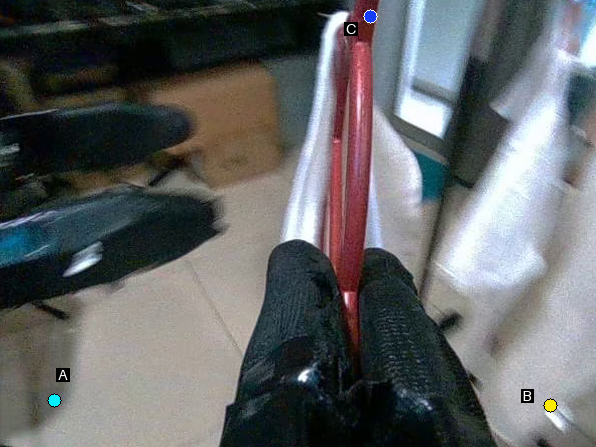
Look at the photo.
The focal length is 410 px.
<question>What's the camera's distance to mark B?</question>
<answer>547mm</answer>
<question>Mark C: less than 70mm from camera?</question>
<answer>no</answer>
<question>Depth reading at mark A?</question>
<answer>952mm</answer>
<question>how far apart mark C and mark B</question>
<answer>639mm</answer>
